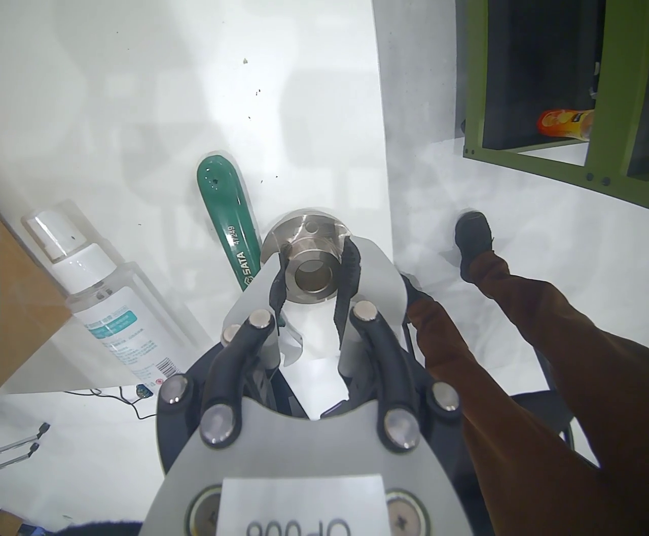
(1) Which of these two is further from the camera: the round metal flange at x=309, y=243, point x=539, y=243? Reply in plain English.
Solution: Of the round metal flange at x=309, y=243 and point x=539, y=243, the one with the larger depth is point x=539, y=243.
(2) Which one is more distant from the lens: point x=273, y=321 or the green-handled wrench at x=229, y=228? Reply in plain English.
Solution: Between point x=273, y=321 and the green-handled wrench at x=229, y=228, the greater distance from the camera belongs to the green-handled wrench at x=229, y=228.
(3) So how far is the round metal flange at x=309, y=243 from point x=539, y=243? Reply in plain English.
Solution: The vector from the round metal flange at x=309, y=243 to point x=539, y=243 has a length of 1.118 m.
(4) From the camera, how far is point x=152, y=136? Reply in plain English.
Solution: Along the camera's viewing axis, point x=152, y=136 is 0.119 m out.
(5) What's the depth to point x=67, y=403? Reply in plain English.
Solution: The depth of point x=67, y=403 is 1.188 m.
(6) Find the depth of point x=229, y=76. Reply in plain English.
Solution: The picture puts point x=229, y=76 at a depth of 0.108 m.
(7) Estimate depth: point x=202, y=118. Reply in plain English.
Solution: From where the picture was taken, point x=202, y=118 is about 0.116 m away.
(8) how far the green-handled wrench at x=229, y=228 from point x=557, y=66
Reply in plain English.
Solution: The Euclidean distance from the green-handled wrench at x=229, y=228 to point x=557, y=66 measures 0.818 m.
